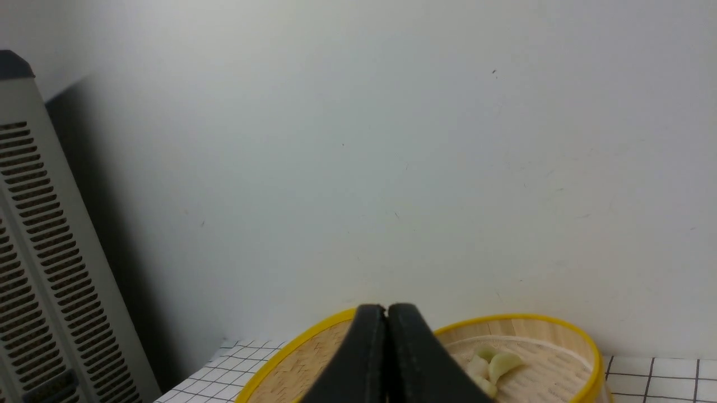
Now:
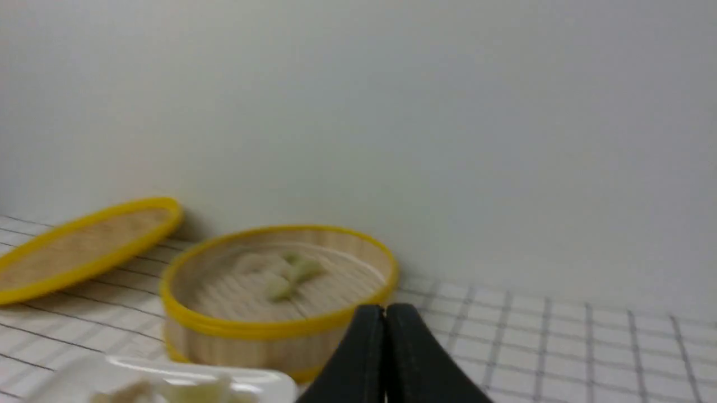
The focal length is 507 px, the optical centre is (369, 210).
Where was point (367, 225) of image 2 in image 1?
[556, 308]
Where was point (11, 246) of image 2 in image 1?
[251, 373]
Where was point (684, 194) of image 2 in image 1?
out of view
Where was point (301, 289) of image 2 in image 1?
[505, 387]
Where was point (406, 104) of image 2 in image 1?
[566, 184]
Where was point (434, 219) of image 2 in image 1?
[629, 291]
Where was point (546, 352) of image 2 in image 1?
out of view
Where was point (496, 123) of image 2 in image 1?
[672, 182]
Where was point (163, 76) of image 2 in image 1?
[341, 207]
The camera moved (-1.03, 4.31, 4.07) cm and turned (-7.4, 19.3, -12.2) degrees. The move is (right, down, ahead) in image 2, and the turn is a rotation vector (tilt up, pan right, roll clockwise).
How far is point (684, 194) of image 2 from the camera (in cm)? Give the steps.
Same point in image 1: out of view, so can't triangulate
Estimated depth ≈ 55.4 cm
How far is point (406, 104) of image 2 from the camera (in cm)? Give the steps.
Same point in image 1: (566, 184)
Lens distortion: small
Corrected for the turn = (566, 184) rotated by (7.4, -19.3, 12.2) degrees = (396, 144)
Disparity in y = 144 − 104 = 40 px
Pixels from centre = 144 − 210 = -66 px
Depth = (focal length × move down − pixels from centre × move ahead) ÷ disparity = (507 × 4.31 − (-66) × 4.07) ÷ 40 = (2185.17 − (-268.62)) ÷ 40 = 2453.79 ÷ 40 = 61.3 cm
